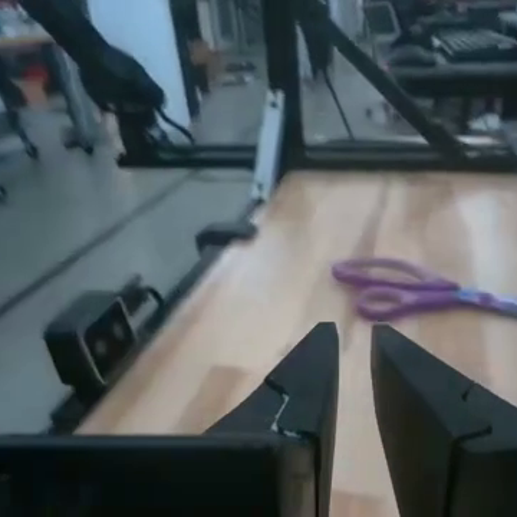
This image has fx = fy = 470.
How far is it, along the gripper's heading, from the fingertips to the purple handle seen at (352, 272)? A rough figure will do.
10 in
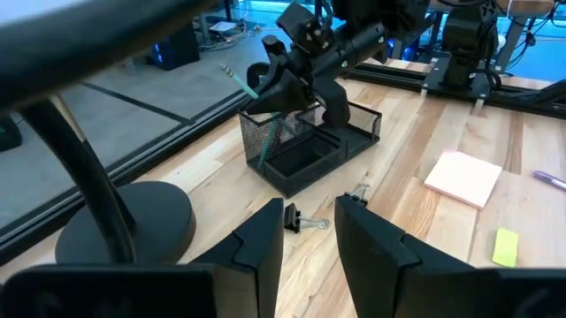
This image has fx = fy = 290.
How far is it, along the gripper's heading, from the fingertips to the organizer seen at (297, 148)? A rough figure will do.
13 in
